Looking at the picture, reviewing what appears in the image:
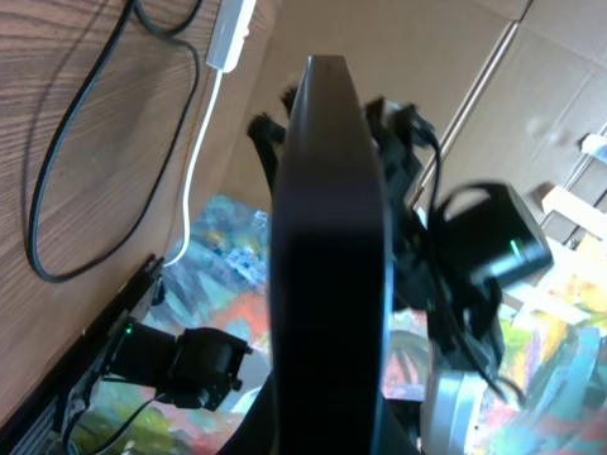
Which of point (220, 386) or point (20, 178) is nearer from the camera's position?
point (20, 178)

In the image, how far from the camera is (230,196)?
1.03m

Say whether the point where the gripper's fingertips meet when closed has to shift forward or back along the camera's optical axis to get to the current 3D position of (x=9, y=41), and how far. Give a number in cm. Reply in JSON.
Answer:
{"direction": "forward", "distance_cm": 10.1}

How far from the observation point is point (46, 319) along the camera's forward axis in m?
0.35

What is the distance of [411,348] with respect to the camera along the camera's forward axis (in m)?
1.22

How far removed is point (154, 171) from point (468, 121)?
70.3 centimetres

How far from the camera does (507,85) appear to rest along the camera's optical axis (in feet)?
2.80

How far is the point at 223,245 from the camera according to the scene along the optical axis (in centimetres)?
111.0

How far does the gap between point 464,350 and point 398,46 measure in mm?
703

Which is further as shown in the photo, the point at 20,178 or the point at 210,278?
the point at 210,278

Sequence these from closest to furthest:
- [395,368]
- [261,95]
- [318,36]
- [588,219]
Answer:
[318,36], [261,95], [588,219], [395,368]

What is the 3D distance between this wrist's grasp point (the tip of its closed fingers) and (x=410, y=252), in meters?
0.23

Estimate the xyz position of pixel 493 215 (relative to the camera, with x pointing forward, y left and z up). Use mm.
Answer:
(291, -139, 9)

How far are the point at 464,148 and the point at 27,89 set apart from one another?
0.88 m

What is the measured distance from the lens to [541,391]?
1.26 m

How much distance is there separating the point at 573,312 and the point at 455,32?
849mm

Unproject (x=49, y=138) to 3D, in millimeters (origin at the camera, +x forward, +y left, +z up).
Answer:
(258, 154, 54)

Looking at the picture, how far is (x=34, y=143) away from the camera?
246 millimetres

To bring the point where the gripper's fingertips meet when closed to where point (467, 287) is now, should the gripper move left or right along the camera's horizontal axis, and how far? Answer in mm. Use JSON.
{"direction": "right", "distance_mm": 126}

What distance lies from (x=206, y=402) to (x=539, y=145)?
87.5 centimetres

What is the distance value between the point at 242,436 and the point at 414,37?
90.4 cm

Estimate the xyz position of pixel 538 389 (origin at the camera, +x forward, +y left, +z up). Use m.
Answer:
(1.264, -0.754, -0.522)

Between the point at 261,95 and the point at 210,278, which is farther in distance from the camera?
the point at 210,278

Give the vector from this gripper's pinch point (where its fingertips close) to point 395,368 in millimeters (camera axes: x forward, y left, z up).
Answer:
(1167, -282, -405)

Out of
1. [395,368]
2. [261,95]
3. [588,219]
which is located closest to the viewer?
[261,95]

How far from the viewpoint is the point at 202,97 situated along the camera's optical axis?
20.91 inches

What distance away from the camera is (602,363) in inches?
47.06
